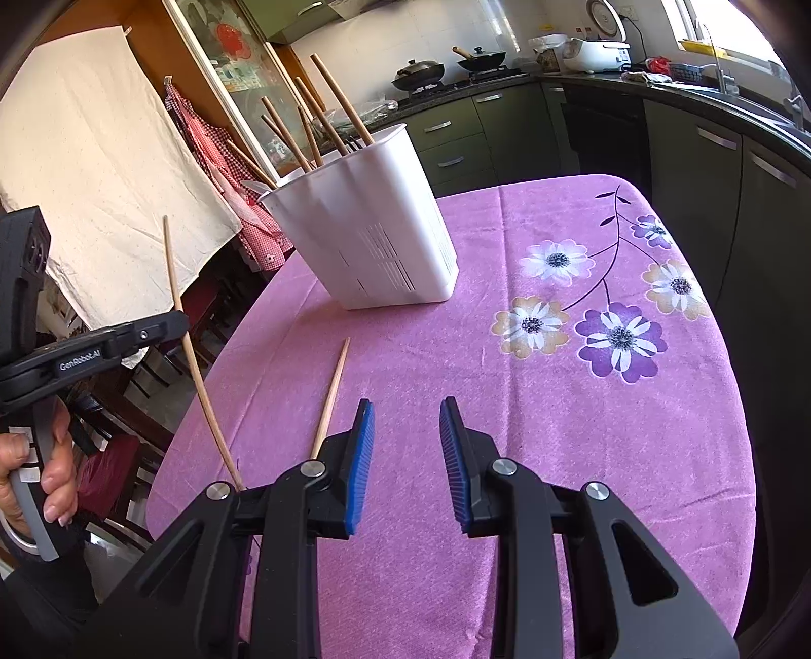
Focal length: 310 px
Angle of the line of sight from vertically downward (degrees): 50°
